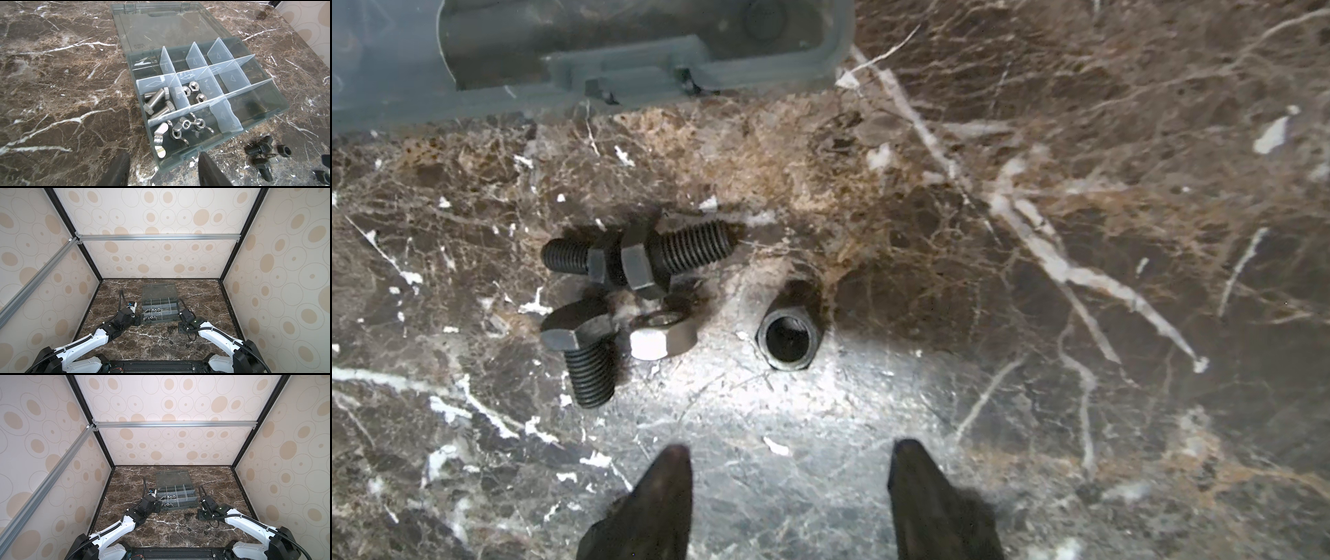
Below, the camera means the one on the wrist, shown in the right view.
Relative to the jaws, the side-to-side position of the silver nut seen at (658,335) is 4.4 cm left.
The z-distance from the camera to the black nut seen at (787,339) is 15.0 cm.
To be level with the silver nut seen at (658,335), the gripper must still advance 4.8 cm.
